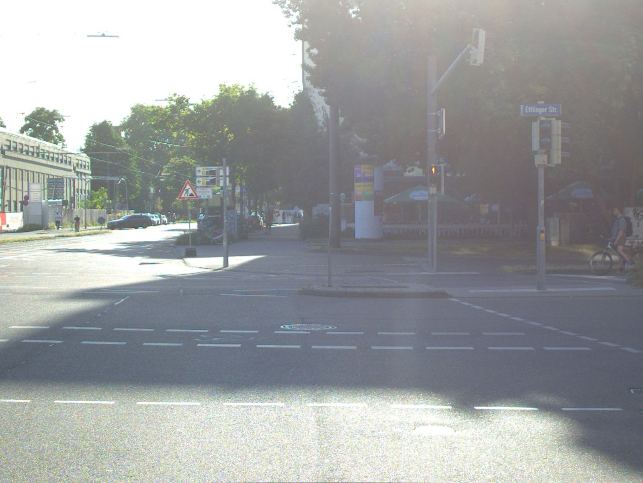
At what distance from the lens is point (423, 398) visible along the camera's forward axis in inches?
477

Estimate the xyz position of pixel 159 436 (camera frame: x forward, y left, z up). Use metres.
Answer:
(9.76, 1.15, -1.37)

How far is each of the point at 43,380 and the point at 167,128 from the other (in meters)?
66.8

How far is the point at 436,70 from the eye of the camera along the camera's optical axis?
45687 millimetres

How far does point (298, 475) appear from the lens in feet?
27.9

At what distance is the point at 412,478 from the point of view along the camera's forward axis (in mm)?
8425

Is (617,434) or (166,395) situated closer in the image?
(617,434)

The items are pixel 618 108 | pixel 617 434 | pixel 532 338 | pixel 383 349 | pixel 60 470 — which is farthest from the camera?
pixel 618 108

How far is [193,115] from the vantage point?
7561cm

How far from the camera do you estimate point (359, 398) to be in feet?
39.3

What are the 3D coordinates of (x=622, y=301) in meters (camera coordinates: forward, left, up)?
(23.37, -5.10, -1.01)

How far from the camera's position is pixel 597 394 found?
12681 mm

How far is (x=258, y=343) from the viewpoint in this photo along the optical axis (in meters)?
16.9

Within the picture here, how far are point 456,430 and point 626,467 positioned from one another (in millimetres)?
1762

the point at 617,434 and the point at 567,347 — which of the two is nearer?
the point at 617,434

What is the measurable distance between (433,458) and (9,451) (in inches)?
111

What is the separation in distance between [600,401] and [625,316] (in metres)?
8.68

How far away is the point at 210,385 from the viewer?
12798 mm

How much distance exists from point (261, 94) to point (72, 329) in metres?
58.9

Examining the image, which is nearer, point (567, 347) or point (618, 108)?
point (567, 347)

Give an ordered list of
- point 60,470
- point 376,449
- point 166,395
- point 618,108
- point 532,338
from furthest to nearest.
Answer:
point 618,108 → point 532,338 → point 166,395 → point 376,449 → point 60,470

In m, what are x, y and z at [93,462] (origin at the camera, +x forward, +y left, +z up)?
(8.79, 1.46, -1.40)

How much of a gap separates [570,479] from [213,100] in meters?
70.8
